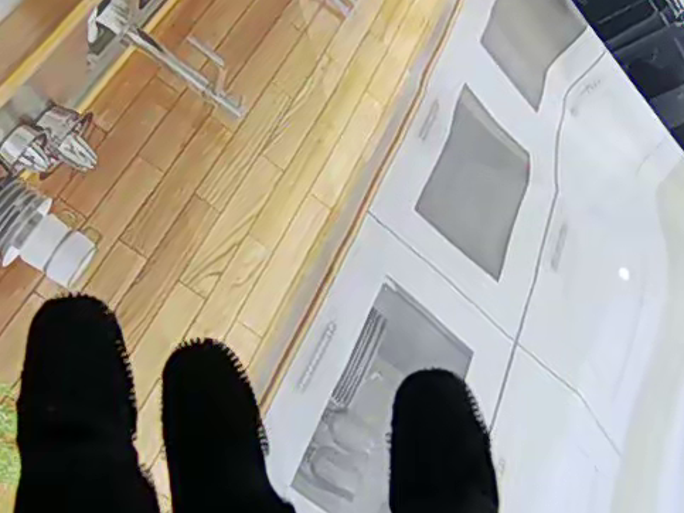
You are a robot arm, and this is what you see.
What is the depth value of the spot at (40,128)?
about 619 mm
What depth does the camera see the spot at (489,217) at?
about 951 mm
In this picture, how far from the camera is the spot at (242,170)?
about 739 mm
